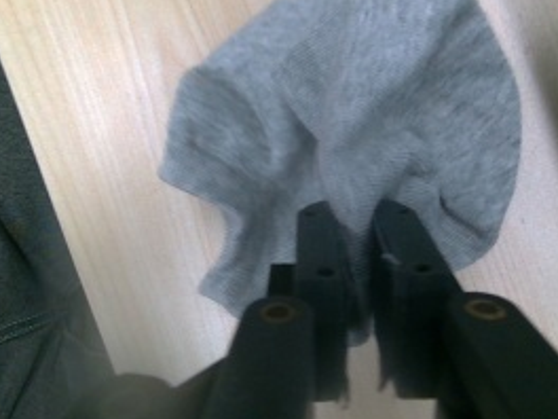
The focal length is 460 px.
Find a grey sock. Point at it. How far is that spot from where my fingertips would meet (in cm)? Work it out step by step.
Where the fingertips would meet: at (348, 238), depth ~ 11.2 cm
Grey sock: at (362, 106), depth ~ 11.1 cm
Forward = object depth - fingertip depth = 11.1 - 11.2 = -0.1 cm
Right of the fingertips ~ 0.3 cm
Down from the fingertips ~ -3.2 cm
Total distance = sqrt(forward**2 + right**2 + down**2) = sqrt((-0.1)**2 + 0.3**2 + (-3.2)**2) = 3.2 cm
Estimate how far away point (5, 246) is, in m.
0.304
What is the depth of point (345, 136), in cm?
11.4
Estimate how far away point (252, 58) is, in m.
0.139
